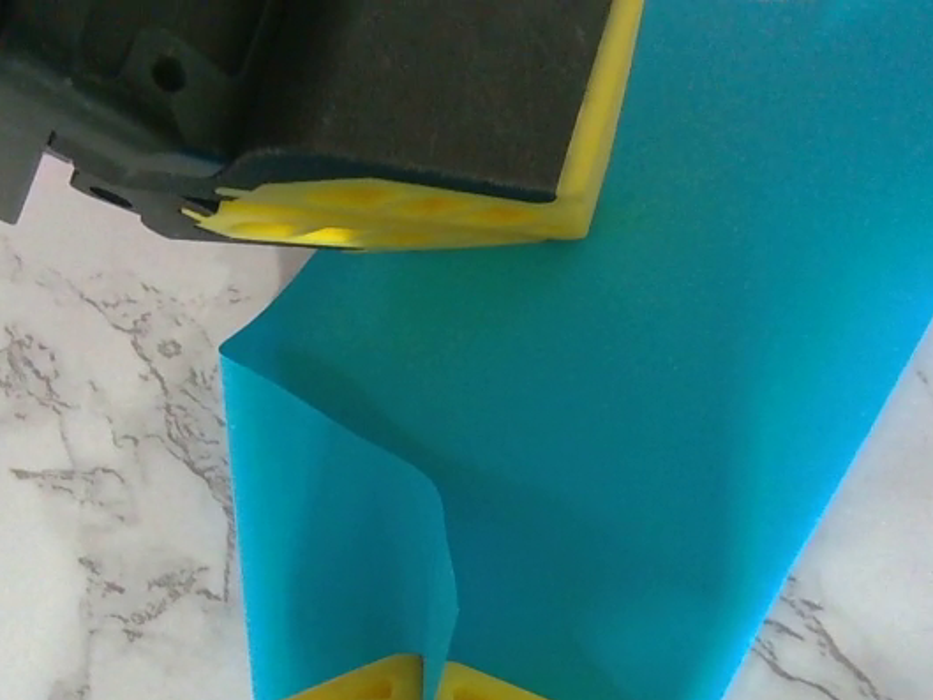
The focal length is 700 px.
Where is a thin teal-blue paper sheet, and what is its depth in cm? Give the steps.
Pixel: (558, 462)
Endpoints: (224, 379), (896, 379)
Apparent span = 896 - 224 = 672 px
Actual span ≈ 10.4 cm
Depth = focal length × actual span / apparent span = 700 × 10.4 / 672 = 10.8 cm
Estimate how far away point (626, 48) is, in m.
0.08
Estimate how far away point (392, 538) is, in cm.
10.4
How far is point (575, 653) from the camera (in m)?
0.09
